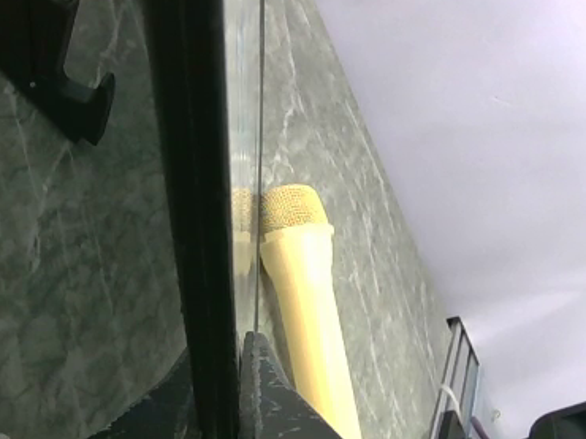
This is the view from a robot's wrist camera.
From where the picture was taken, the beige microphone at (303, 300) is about 36.6 cm away.
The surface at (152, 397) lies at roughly 9.6 cm from the camera.
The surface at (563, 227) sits 73.8 cm from the camera.
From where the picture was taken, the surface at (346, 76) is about 71.9 cm away.
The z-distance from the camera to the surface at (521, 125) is 71.8 cm.
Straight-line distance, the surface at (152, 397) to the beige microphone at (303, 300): 27.2 cm.
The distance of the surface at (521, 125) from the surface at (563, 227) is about 12.9 cm.
